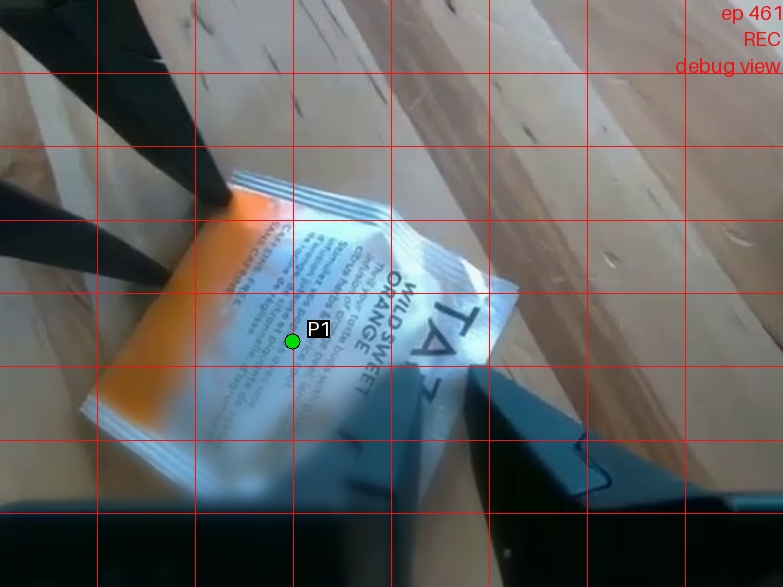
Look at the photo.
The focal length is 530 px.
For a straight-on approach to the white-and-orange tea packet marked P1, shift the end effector 34 mm left and 8 mm up.
